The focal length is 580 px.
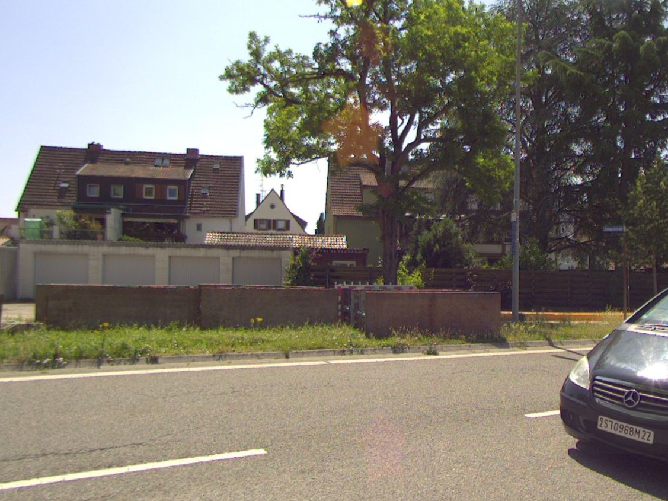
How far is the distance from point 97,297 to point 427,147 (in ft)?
39.4

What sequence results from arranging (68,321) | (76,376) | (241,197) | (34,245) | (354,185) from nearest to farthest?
1. (76,376)
2. (68,321)
3. (34,245)
4. (354,185)
5. (241,197)

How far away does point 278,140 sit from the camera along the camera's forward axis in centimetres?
1954

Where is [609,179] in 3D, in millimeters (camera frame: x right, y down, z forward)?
(14330, -3588, 29296)

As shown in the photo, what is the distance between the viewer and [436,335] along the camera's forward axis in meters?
11.2

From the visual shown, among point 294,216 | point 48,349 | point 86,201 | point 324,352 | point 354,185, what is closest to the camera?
point 48,349

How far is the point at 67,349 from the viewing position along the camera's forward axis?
8.71 meters

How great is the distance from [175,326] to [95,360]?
1764mm

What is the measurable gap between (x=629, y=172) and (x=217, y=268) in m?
21.5

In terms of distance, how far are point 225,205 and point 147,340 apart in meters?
40.4

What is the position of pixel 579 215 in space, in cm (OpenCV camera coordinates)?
(1556, -213, 3578)

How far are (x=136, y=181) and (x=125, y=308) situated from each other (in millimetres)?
38913

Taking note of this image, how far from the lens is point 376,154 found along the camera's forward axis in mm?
22905

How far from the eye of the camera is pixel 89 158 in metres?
50.8

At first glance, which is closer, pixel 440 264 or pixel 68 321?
pixel 68 321

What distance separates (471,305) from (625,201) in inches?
638

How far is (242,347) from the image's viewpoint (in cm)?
955

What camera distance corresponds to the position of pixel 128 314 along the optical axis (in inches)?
476

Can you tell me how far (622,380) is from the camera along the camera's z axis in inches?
167

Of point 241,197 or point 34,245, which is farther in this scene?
point 241,197

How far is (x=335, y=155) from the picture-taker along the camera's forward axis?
64.9ft

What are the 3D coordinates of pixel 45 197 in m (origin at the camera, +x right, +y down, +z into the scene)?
(-22.30, -3.95, 48.10)

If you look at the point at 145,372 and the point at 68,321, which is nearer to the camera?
the point at 145,372
